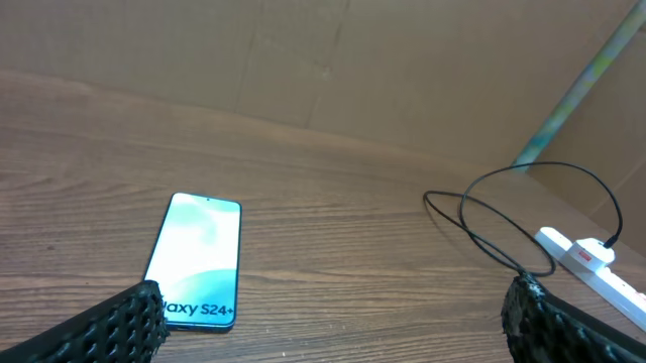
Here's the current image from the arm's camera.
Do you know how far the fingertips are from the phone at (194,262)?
about 9 in
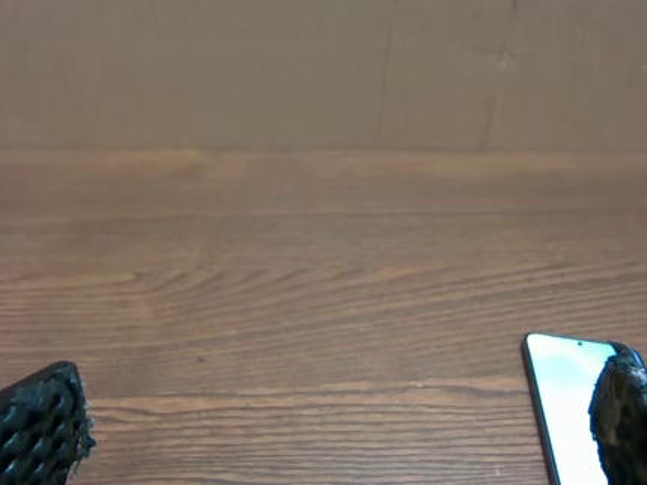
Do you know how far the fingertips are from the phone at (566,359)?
about 11 in
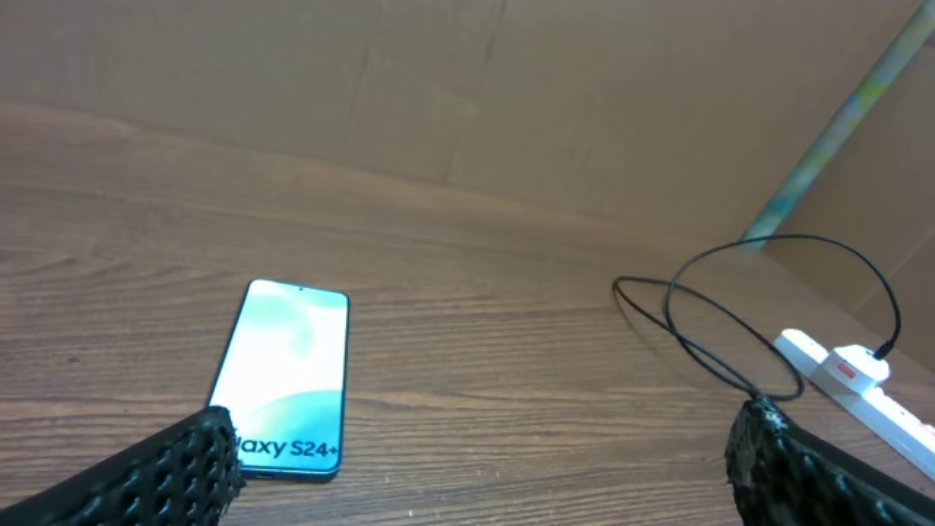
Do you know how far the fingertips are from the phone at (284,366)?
about 9 in
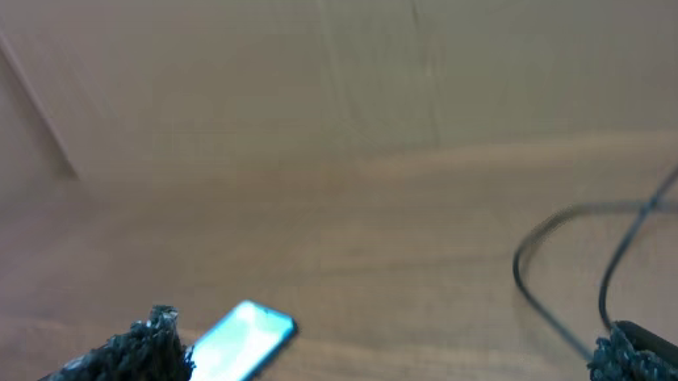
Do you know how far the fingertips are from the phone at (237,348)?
about 12 in
